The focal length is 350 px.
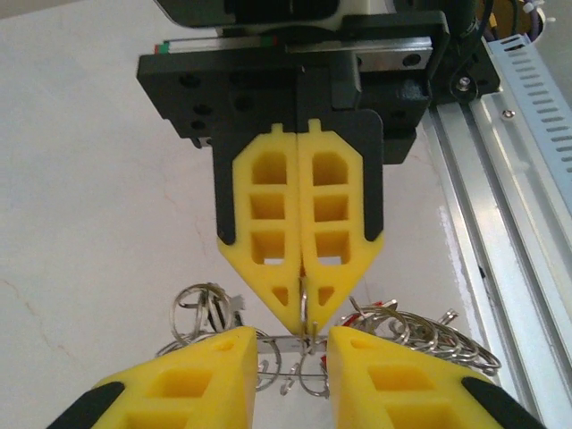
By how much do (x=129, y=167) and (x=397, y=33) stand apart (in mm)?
347

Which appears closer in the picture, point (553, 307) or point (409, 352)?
point (409, 352)

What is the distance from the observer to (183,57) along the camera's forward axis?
11.1cm

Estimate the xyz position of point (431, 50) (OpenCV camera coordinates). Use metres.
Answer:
(0.047, -0.053, 0.113)

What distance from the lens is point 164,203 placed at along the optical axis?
356 millimetres

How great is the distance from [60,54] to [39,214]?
27.7 centimetres

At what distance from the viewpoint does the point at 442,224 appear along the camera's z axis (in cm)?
29.2

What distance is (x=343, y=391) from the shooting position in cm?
7.0

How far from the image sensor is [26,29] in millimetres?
565

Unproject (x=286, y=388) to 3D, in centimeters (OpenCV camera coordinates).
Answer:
(0.0, 12.9, 25.8)

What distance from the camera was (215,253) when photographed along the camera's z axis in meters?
0.32

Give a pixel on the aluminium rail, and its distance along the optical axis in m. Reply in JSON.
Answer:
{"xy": [513, 179], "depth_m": 0.297}

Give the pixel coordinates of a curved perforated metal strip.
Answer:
[286,343]

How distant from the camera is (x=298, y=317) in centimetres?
10.6

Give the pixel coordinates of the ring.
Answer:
(304, 305)

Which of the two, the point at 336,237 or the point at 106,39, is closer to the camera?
the point at 336,237

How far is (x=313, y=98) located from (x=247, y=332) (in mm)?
69

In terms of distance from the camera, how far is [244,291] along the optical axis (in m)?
0.30

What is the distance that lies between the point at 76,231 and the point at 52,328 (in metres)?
0.10

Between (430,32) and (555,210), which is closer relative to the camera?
(430,32)
